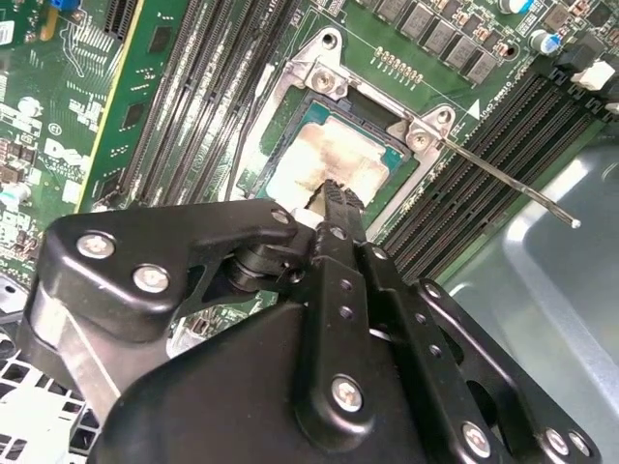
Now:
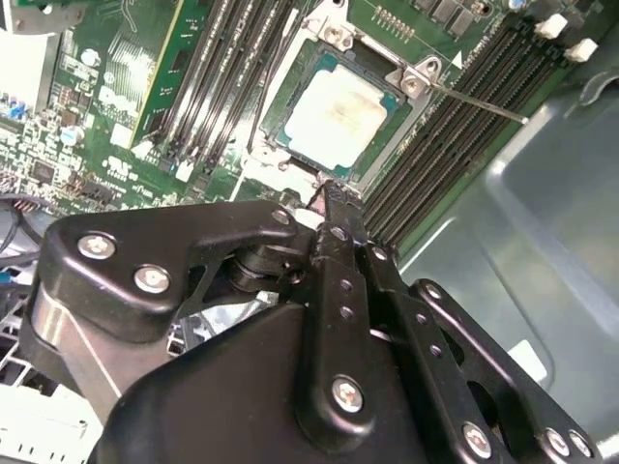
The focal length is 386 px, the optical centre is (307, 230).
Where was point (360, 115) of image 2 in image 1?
[356, 173]
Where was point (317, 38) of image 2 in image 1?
[304, 85]
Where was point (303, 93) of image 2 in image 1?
[288, 148]
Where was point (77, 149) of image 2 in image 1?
[24, 207]
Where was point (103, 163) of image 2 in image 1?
hidden
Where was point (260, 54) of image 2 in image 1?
[235, 104]
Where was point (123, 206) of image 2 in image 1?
hidden
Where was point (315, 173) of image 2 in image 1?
hidden
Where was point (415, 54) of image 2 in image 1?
[423, 103]
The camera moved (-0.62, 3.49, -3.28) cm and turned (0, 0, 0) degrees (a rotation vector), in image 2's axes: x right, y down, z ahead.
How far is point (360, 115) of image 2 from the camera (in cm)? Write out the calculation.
Match in image 1: (356, 173)
Lens distortion: small
Corrected for the turn = (356, 173) rotated by (0, 0, 0) degrees = (356, 173)
Shift in y = 173 − 115 = 58 px
Pixels from centre = 173 − 230 = -57 px
Depth = (focal length × move down − pixels from centre × move ahead) ÷ shift = (386 × 3.49 − (-57) × (-3.28)) ÷ 58 = (1347.14 − 186.96) ÷ 58 = 1160.18 ÷ 58 = 20.0 cm
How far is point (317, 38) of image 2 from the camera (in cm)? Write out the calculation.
Match in image 1: (304, 85)
Lens distortion: small
Corrected for the turn = (304, 85) rotated by (0, 0, 0) degrees = (304, 85)
Shift in y = 85 − 38 = 47 px
Pixels from centre = 85 − 230 = -145 px
Depth = (focal length × move down − pixels from centre × move ahead) ÷ shift = (386 × 3.49 − (-145) × (-3.28)) ÷ 47 = (1347.14 − 475.6) ÷ 47 = 871.54 ÷ 47 = 18.5 cm
